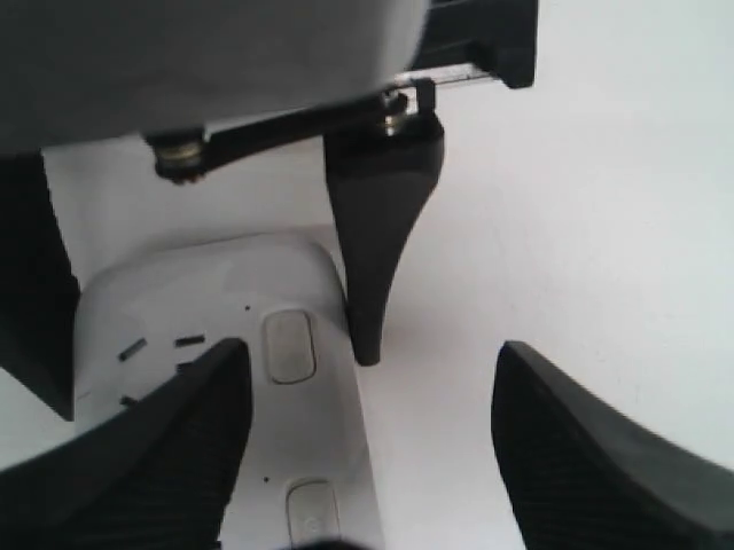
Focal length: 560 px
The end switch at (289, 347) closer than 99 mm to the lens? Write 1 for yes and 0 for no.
0
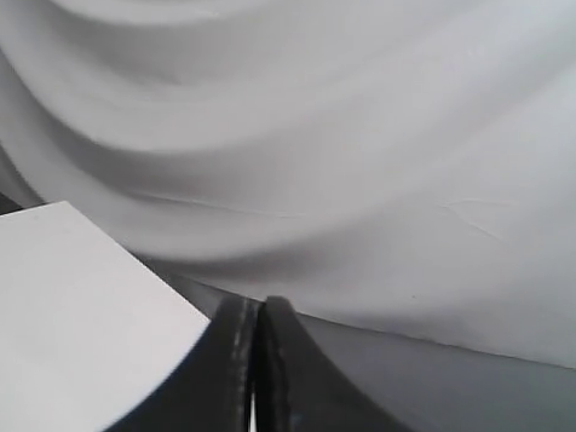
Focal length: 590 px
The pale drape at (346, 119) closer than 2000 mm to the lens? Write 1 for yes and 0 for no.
1
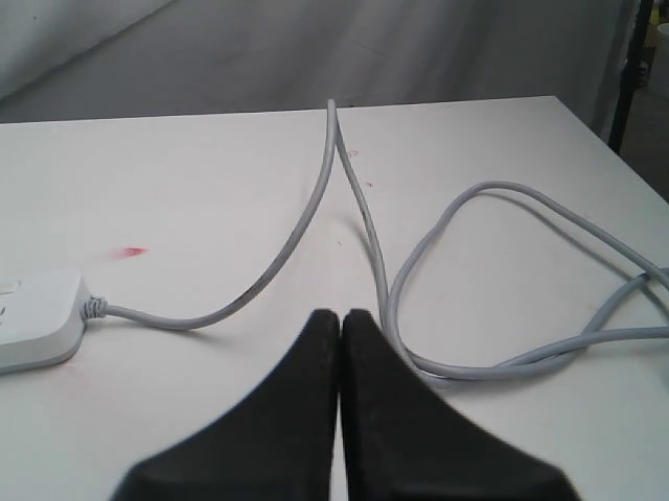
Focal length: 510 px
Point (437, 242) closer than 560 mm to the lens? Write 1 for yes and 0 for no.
1
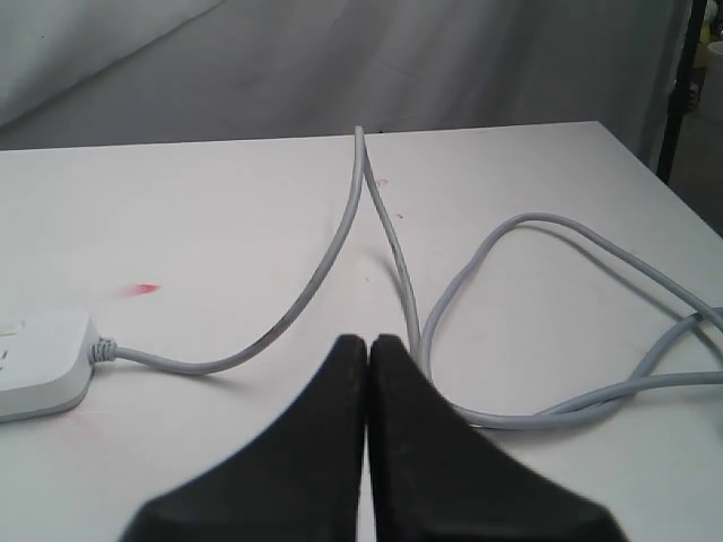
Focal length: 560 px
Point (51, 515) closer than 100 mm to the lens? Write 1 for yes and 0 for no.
0
